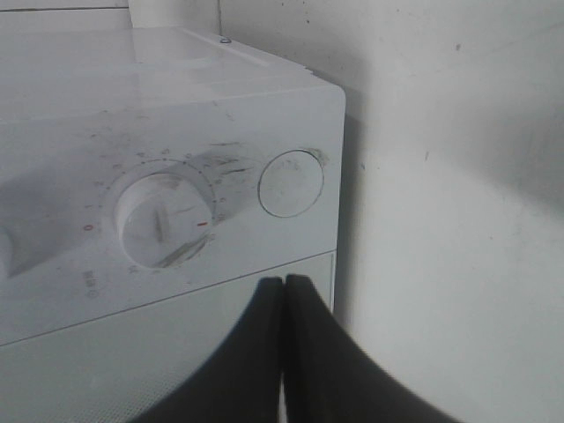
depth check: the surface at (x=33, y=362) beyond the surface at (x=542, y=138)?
yes
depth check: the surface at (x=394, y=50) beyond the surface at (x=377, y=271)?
no
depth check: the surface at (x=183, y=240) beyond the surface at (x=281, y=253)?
no
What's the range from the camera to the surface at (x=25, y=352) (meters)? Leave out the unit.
0.192
